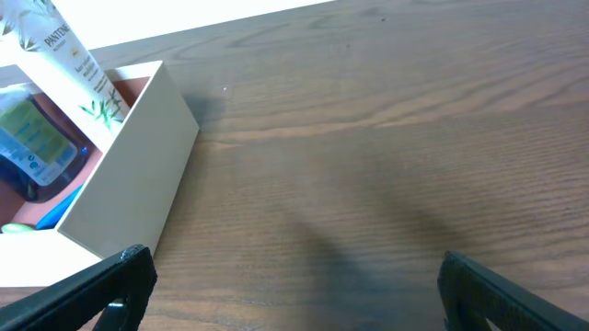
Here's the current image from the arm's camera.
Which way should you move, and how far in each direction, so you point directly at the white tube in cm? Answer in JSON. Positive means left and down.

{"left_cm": 19.1, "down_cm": -4.6}

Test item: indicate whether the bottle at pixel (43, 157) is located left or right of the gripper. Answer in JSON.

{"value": "left"}

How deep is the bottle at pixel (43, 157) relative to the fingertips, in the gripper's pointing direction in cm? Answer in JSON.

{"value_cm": 21.1}

